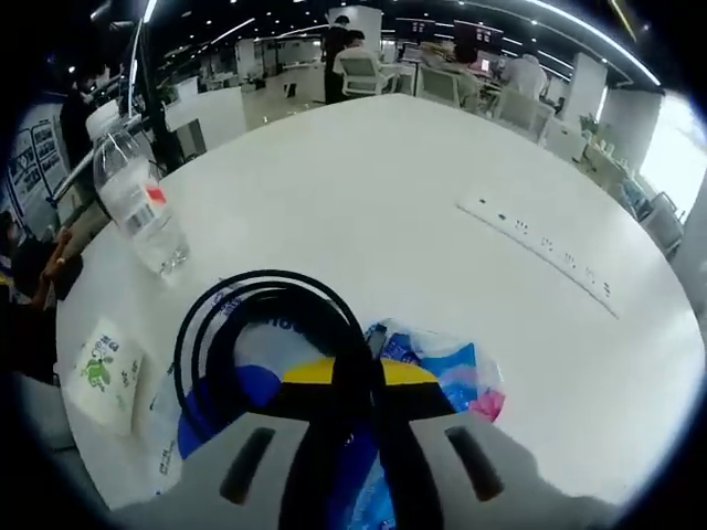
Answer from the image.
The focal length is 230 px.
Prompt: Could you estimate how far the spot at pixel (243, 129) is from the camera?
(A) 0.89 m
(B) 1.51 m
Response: (B)

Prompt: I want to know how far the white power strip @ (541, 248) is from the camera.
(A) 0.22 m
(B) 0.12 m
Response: (A)

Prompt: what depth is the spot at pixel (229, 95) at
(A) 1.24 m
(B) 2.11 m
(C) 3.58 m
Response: (A)

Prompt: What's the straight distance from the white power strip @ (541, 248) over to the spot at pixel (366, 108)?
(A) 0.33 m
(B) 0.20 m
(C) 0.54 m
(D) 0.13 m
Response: (C)

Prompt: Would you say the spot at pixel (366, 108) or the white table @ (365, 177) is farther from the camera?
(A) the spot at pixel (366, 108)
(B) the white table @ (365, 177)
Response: (A)

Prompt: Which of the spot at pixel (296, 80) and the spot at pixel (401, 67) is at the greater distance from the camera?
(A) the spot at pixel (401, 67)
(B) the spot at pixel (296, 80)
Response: (B)

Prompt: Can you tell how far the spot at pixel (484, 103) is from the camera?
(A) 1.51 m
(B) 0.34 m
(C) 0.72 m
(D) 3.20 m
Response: (A)

